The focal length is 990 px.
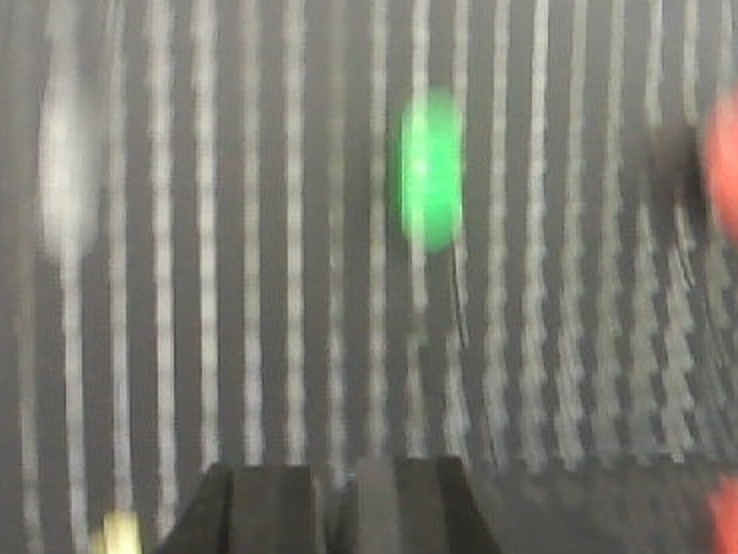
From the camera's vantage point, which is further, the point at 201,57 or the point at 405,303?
the point at 405,303

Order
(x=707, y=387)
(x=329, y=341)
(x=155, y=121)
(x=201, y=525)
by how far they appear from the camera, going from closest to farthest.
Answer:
(x=201, y=525) → (x=155, y=121) → (x=329, y=341) → (x=707, y=387)

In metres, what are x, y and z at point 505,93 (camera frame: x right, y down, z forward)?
(0.051, -0.069, 0.371)

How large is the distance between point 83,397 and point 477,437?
0.491 feet

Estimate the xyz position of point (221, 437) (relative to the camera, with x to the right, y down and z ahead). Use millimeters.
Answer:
(-55, 59, 361)

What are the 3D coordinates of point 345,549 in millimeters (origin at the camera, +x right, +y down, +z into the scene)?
(-2, 27, 97)

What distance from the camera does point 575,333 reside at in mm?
388

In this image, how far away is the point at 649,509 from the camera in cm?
40.5

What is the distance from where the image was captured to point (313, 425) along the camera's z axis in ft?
1.210

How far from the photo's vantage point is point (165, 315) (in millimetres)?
351

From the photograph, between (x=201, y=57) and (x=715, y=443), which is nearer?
(x=201, y=57)

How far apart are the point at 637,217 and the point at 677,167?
25 millimetres

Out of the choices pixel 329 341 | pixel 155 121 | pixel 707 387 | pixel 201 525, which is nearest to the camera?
pixel 201 525

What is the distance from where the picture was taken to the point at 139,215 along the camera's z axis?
1.131 ft

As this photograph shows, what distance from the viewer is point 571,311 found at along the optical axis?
1.270 feet

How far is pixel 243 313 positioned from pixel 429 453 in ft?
0.299

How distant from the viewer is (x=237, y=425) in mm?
362

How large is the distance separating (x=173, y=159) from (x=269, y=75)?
46 mm

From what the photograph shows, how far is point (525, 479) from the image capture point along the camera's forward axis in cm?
39.1

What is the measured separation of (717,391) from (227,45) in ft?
0.779

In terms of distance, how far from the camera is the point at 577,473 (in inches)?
15.58

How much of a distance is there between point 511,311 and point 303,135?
105 millimetres
